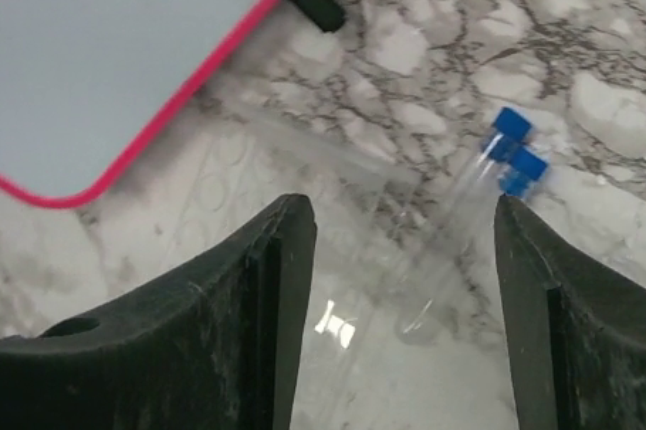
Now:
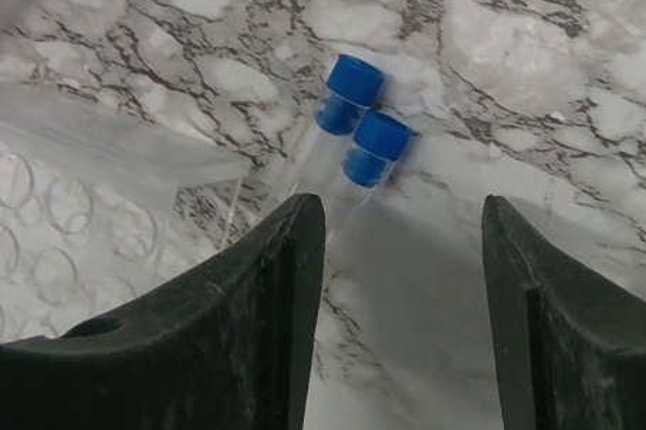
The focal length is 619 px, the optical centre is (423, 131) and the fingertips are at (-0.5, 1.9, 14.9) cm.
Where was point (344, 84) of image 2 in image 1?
[508, 127]
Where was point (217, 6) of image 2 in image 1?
[409, 67]
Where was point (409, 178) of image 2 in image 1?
[539, 195]
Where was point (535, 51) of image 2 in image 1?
[636, 114]
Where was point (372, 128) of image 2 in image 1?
[522, 158]
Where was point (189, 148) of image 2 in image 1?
[375, 163]
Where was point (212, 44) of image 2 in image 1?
[402, 92]
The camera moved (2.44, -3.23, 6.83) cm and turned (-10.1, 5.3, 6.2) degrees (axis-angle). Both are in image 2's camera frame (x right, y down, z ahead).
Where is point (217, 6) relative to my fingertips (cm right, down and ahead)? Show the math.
In image 1: (409, 67)
Lens distortion: small
Without the rotation = (409, 67) rotated by (10.1, -5.3, -6.2) degrees = (337, -42)
Disparity in x = 337 − 217 = 120 px
Pixels from centre = 337 − 423 = -86 px
Depth = (focal length × move right − pixels from centre × move ahead) / disparity = (619 × 2.44 − (-86) × 6.83) / 120 = (1510.36 − (-587.38)) / 120 = 2097.74 / 120 = 17.5 cm
Right of the camera = (x − centre x) × depth / focal length = (217 − 423) × 17.5 / 619 = -5.8 cm
Down from the camera = (y − centre y) × depth / focal length = (6 − 131) × 17.5 / 619 = -3.5 cm
From the fingertips = (right, down, depth) − fingertips = (-5.8, -3.5, 17.5) − (-0.5, 1.9, 14.9) = (-5.3, -5.4, 2.6) cm
Would closing now pinch that exact spot? no
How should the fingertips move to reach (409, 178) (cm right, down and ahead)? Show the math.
In image 1: (539, 195)
Lens distortion: small
Without the rotation = (539, 195) rotated by (10.1, -5.3, -6.2) degrees = (481, 76)
Disparity in y = 76 − 178 = -102 px
Pixels from centre = 76 − 131 = -55 px
Depth = (focal length × move down − pixels from centre × move ahead) / disparity = (619 × (-3.23) − (-55) × 6.83) / (-102) = (-1999.37 − (-375.65)) / (-102) = -1623.72 / (-102) = 15.9 cm
Right of the camera = (x − centre x) × depth / focal length = (409 − 423) × 15.9 / 619 = -0.4 cm
Down from the camera = (y − centre y) × depth / focal length = (178 − 131) × 15.9 / 619 = 1.2 cm
From the fingertips = (right, down, depth) − fingertips = (-0.4, 1.2, 15.9) − (-0.5, 1.9, 14.9) = (0.1, -0.7, 1.0) cm
Would closing now pinch that exact spot? maybe
